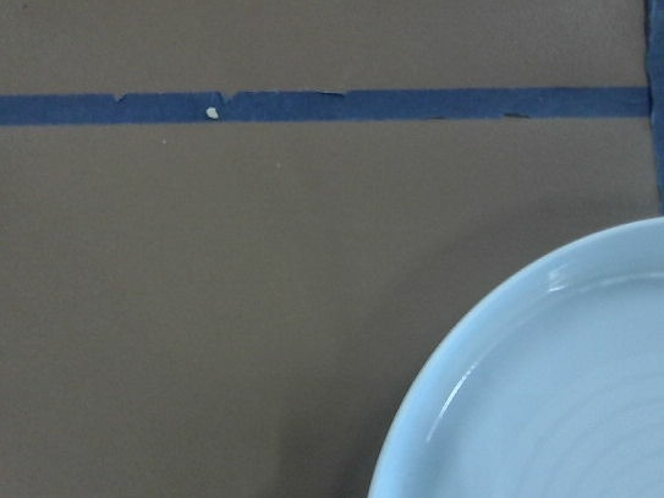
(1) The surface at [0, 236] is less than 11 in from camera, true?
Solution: yes
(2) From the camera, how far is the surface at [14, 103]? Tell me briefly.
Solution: The camera is 6.8 in from the surface at [14, 103].
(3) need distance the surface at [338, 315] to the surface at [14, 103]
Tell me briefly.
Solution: About 4.6 in apart.
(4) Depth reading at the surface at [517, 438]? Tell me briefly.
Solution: It's about 6.1 in away.
